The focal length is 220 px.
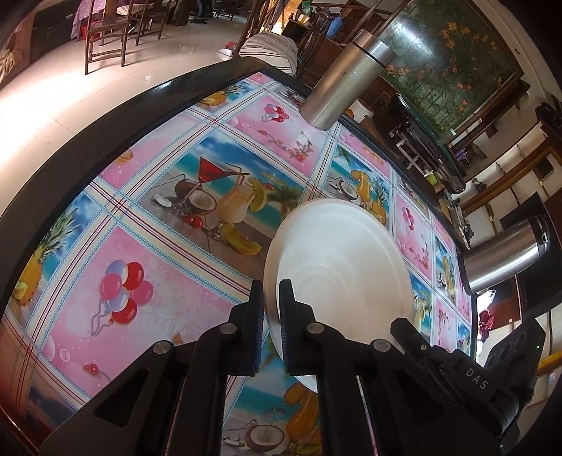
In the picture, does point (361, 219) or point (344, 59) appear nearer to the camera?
point (361, 219)

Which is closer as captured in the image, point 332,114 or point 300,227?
point 300,227

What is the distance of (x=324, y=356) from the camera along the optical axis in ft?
0.198

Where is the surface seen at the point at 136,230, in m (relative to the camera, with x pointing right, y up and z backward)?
(-0.102, -0.001, -0.144)

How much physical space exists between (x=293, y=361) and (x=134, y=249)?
0.444 ft

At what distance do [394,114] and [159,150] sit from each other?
2.104m

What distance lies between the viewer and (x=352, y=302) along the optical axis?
0.177 metres

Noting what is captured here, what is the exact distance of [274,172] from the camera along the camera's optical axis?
23.3cm

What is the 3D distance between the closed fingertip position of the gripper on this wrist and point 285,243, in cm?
2.8

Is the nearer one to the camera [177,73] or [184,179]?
[184,179]

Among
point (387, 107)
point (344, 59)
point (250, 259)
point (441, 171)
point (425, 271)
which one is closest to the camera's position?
point (250, 259)

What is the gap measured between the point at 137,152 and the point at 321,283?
210 mm

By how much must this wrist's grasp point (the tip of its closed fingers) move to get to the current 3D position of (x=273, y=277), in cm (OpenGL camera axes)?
(0.2, 0.9, 1.4)

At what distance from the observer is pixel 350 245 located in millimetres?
185

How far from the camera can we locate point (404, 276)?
174 millimetres

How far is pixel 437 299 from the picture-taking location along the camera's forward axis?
0.951 ft

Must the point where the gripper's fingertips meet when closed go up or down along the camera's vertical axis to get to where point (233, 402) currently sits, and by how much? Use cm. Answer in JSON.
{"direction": "down", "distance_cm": 9.1}

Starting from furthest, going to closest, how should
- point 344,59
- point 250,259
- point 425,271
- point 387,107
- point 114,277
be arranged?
point 387,107, point 425,271, point 344,59, point 250,259, point 114,277

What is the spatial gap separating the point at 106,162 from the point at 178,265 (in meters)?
0.121

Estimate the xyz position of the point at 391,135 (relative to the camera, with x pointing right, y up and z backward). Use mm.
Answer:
(1171, 910, -1707)

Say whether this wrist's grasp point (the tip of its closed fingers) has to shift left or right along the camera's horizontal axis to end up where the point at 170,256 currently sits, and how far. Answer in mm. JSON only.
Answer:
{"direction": "left", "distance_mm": 74}

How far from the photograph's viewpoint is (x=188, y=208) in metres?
0.171

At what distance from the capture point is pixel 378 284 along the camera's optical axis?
0.180 m

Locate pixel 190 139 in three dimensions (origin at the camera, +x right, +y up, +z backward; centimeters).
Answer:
(-8.3, 9.5, -20.3)

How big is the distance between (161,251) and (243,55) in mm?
1213

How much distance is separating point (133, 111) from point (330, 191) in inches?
10.32

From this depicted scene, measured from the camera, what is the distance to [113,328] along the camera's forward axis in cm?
10.8
